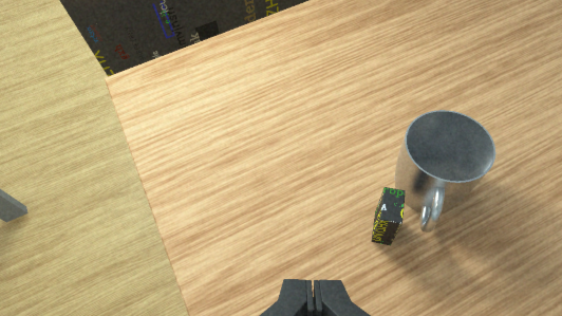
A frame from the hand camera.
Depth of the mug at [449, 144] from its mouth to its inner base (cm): 8.2 cm
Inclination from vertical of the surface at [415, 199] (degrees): 6 deg
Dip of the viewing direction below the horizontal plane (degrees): 58 deg
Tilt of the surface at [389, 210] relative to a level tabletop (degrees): 0 deg
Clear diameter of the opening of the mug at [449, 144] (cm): 8.4 cm
